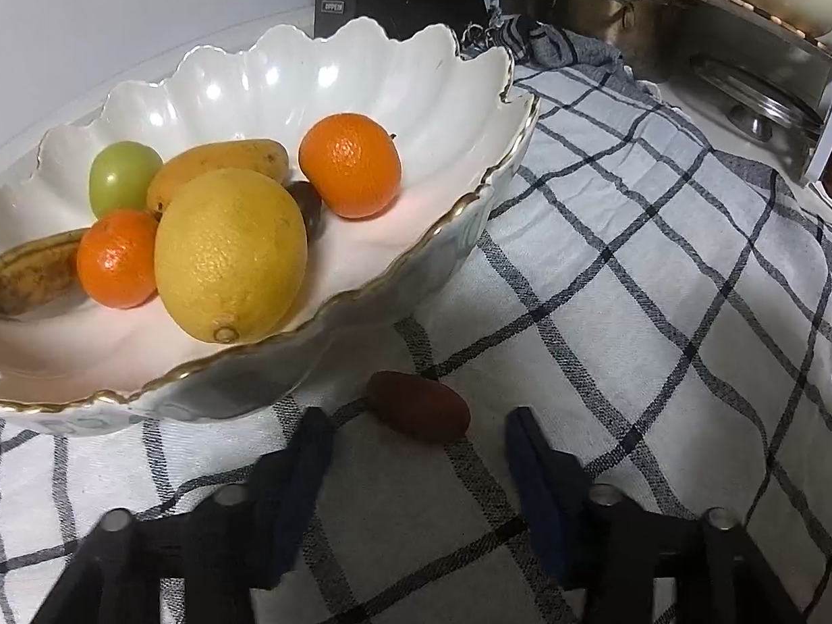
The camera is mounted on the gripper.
If this image were shown on a transparent display and viewed from its back, is the small dark red fruit seen at [418, 404] to the right or left of the lemon?
left
From the camera's spot, on which side of the small dark red fruit seen at [418, 404] should I tell someone to look for the lemon, right or left?
left
